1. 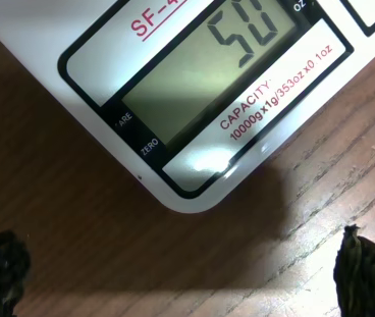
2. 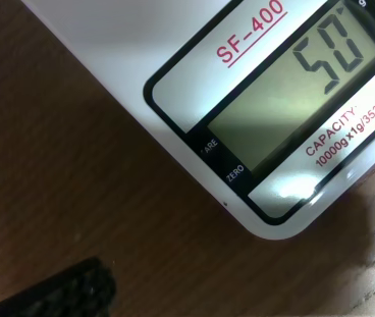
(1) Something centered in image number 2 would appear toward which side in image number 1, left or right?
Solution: Left
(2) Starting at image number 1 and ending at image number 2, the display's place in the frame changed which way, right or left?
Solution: Right
